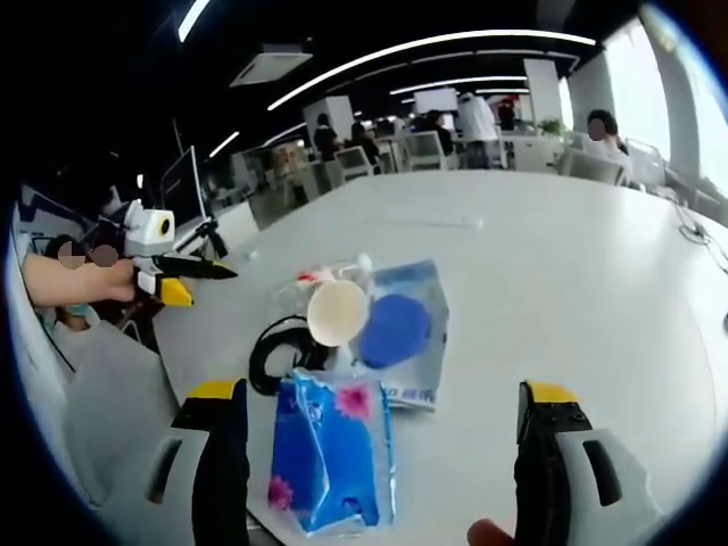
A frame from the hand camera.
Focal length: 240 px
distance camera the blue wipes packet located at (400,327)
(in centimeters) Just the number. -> 27.9
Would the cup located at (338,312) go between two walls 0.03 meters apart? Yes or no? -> no
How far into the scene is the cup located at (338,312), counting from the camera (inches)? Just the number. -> 10.3
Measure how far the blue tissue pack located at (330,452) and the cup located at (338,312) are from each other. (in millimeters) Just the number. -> 149
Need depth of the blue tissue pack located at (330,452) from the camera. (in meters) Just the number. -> 0.147
